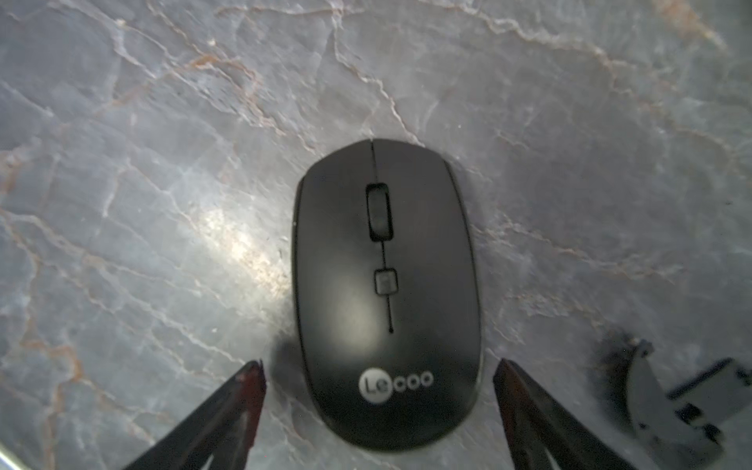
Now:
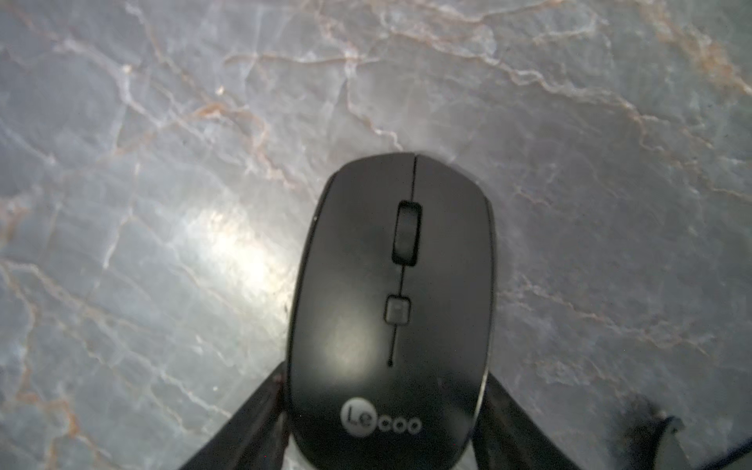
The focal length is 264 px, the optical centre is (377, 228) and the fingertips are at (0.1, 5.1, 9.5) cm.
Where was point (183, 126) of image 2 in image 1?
[177, 77]
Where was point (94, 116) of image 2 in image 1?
[90, 69]
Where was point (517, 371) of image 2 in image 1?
[501, 305]
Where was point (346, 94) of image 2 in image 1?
[333, 44]
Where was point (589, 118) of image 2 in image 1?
[563, 64]
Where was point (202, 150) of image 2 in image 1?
[196, 100]
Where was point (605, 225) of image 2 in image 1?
[579, 165]
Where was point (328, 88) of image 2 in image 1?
[316, 38]
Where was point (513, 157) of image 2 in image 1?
[492, 102]
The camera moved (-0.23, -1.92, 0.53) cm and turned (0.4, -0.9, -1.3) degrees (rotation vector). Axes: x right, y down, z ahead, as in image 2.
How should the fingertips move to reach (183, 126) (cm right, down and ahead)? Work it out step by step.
Match in image 1: (177, 77)
Lens distortion: small
Corrected for the turn = (177, 77) rotated by (-0.4, 0.9, 1.3) degrees = (188, 77)
Shift in y = 77 - 126 = -49 px
Pixels from centre = 77 - 228 = -151 px
Depth = (focal length * move down - pixels from centre * move ahead) / shift = (264 * (-1.92) - (-151) * 0.53) / (-49) = (-506.88 - (-80.03)) / (-49) = -426.85 / (-49) = 8.7 cm
Right of the camera ~ -6.5 cm
Down from the camera ~ -3.2 cm
From the fingertips = (right, down, depth) - fingertips = (-6.5, -3.2, 8.7) - (0.1, 5.1, 9.5) = (-6.6, -8.3, -0.8) cm
Would closing now pinch that exact spot? no
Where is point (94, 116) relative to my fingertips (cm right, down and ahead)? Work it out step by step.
Match in image 1: (90, 69)
Lens distortion: small
Corrected for the turn = (90, 69) rotated by (-0.4, 0.9, 1.3) degrees = (104, 68)
Shift in y = 68 - 116 = -48 px
Pixels from centre = 68 - 228 = -160 px
Depth = (focal length * move down - pixels from centre * move ahead) / shift = (264 * (-1.92) - (-160) * 0.53) / (-48) = (-506.88 - (-84.8)) / (-48) = -422.08 / (-48) = 8.8 cm
Right of the camera ~ -9.5 cm
Down from the camera ~ -3.5 cm
From the fingertips = (right, down, depth) - fingertips = (-9.5, -3.5, 8.8) - (0.1, 5.1, 9.5) = (-9.6, -8.6, -0.7) cm
Would closing now pinch that exact spot? no
